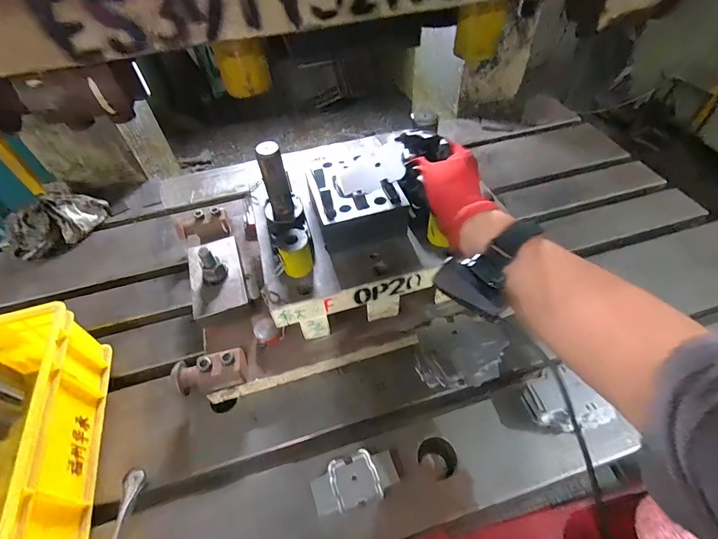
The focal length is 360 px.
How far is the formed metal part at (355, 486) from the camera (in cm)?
44.9
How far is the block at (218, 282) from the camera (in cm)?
57.4
